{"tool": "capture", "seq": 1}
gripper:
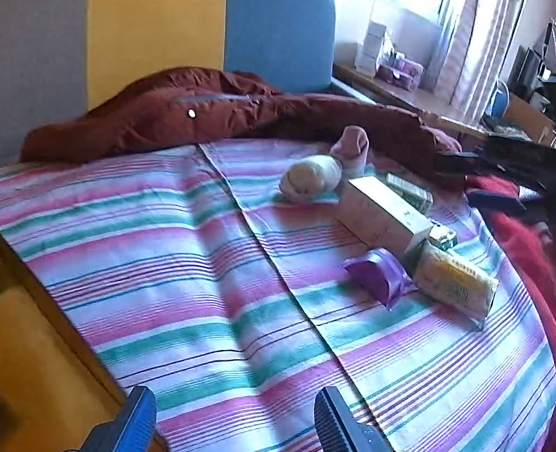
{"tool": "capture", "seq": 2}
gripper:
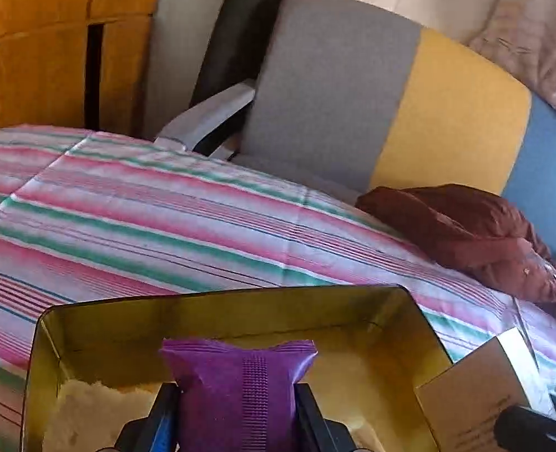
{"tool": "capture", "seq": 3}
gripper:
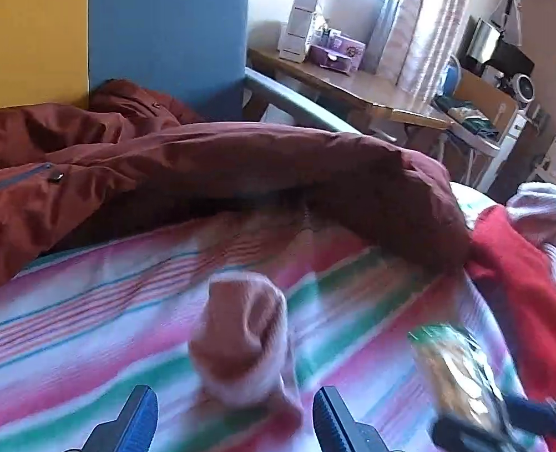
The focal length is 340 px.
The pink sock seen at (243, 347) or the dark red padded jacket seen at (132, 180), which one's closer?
the pink sock
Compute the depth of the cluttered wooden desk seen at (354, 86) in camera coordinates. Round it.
91 cm
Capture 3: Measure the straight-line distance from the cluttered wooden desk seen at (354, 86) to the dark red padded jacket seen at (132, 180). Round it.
84 cm
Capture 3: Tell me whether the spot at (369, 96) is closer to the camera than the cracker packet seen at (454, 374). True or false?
false
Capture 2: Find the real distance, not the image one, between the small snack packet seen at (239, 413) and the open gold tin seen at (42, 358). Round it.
14 cm
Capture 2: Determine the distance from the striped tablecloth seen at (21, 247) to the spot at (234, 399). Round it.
28 cm
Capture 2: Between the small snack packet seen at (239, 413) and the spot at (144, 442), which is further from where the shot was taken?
the small snack packet seen at (239, 413)
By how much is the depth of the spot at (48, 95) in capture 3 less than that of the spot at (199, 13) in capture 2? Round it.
53 cm
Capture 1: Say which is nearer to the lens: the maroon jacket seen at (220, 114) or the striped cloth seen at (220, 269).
the striped cloth
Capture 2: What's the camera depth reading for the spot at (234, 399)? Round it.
9 cm
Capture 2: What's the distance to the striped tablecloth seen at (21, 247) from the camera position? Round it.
26 cm
